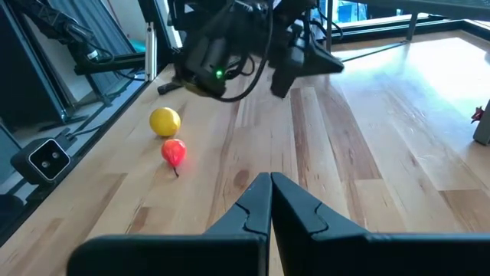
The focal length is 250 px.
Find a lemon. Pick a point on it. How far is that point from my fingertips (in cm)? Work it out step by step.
Where the fingertips would meet: pixel (274, 180), depth: about 10.9 cm
Lemon: pixel (164, 117), depth: about 36.6 cm
Forward = object depth - fingertip depth = 36.6 - 10.9 = 25.7 cm
Right of the fingertips: about -13.7 cm
Down from the fingertips: about -4.9 cm
Straight-line distance = sqrt(forward^2 + right^2 + down^2) = sqrt(25.7^2 + (-13.7)^2 + (-4.9)^2) = 29.5 cm
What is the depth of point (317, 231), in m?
0.06
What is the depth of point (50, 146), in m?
0.32
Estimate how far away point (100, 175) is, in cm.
33.1
